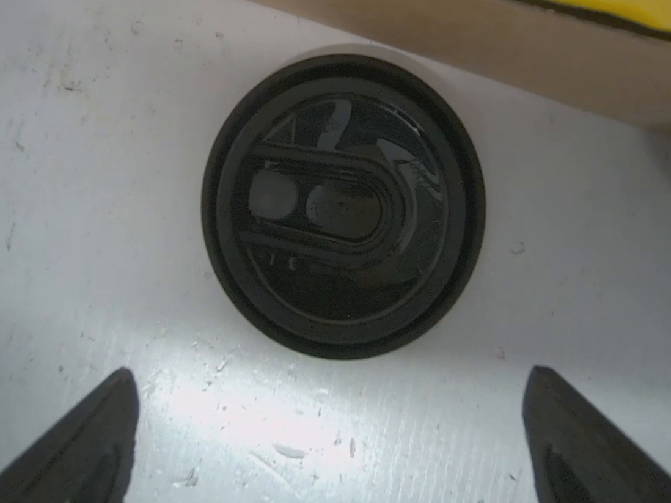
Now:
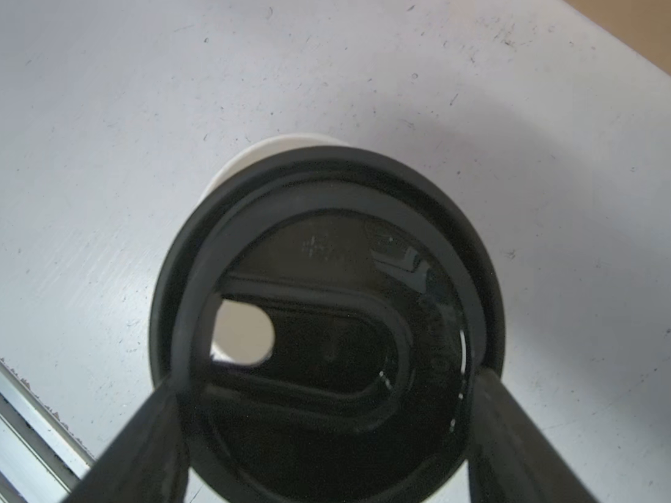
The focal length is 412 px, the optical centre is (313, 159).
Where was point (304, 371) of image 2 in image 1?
moved
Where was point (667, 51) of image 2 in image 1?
[313, 5]
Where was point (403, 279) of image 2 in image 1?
moved
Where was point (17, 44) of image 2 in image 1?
out of view
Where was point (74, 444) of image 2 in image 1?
out of view
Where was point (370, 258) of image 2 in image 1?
moved
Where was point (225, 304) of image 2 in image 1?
moved
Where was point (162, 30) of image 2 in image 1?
out of view
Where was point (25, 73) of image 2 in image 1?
out of view
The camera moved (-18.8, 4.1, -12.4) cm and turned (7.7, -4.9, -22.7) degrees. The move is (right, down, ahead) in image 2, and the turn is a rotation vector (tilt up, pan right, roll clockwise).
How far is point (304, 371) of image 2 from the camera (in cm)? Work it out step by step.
In image 1: it moved, so can't triangulate
Estimated depth ~ 9.5 cm
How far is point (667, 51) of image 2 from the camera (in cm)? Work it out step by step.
In image 1: (313, 5)
Lens distortion: small, but non-square pixels can throw off triangulation
Estimated depth ~ 24.8 cm
